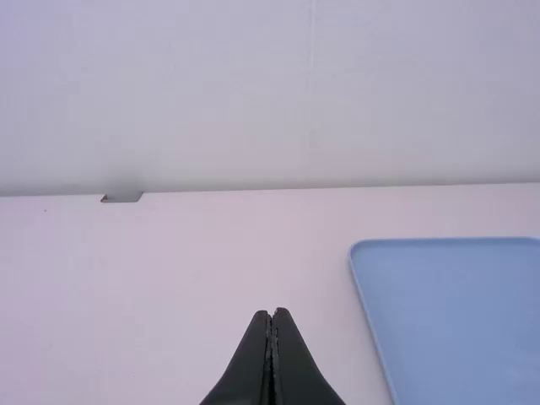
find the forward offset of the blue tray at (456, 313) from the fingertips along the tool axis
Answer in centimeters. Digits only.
18.6
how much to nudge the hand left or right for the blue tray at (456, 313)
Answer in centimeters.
right 18.9
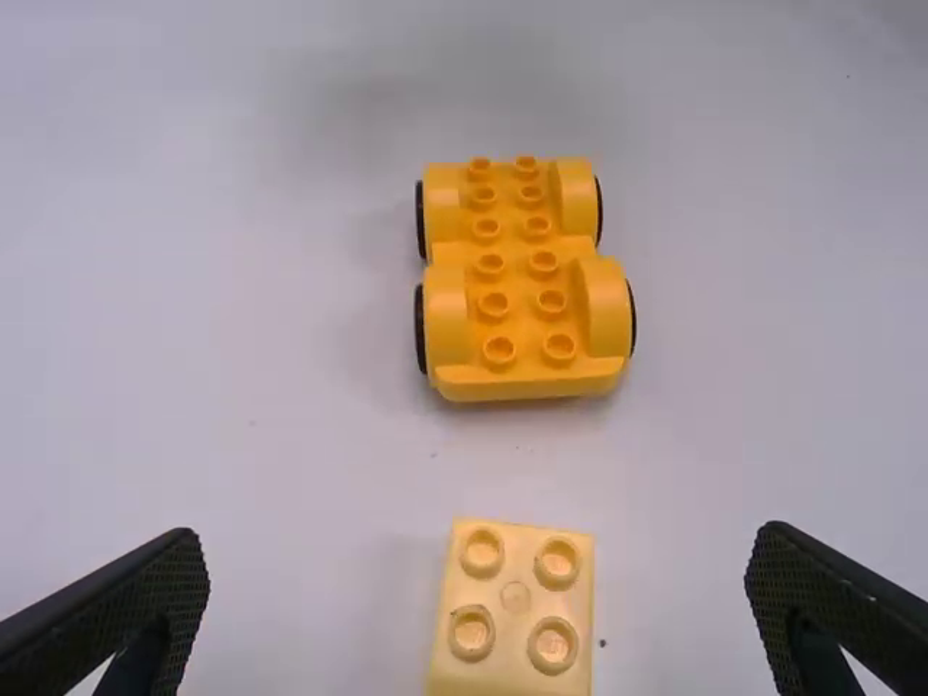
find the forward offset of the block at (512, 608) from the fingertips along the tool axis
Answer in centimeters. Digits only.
1.2
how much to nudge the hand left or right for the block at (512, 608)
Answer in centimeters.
right 0.7
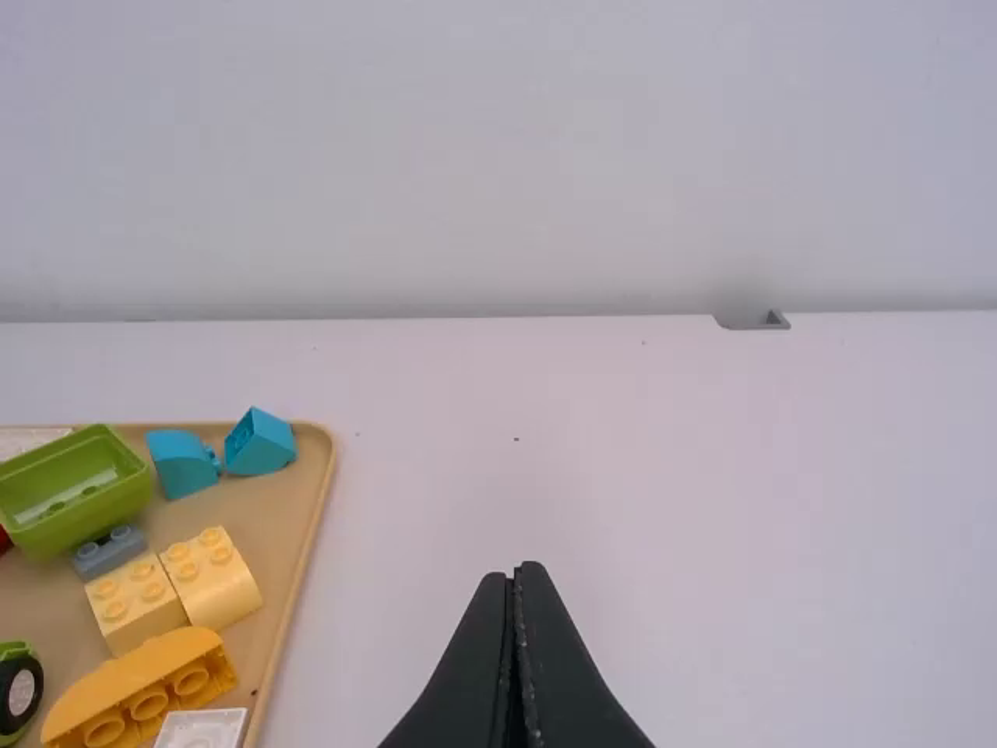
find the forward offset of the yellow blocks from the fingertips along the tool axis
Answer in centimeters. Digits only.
15.0
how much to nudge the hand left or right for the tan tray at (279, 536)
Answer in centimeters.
left 13.2
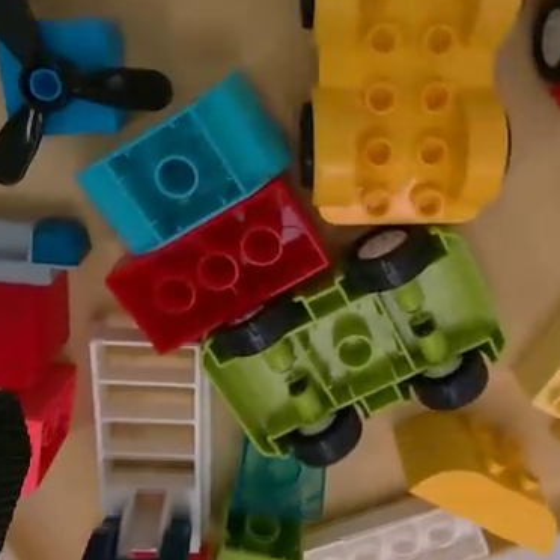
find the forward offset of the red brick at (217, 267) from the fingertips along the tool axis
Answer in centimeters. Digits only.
8.7
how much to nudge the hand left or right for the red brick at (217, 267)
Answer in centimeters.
left 2.9
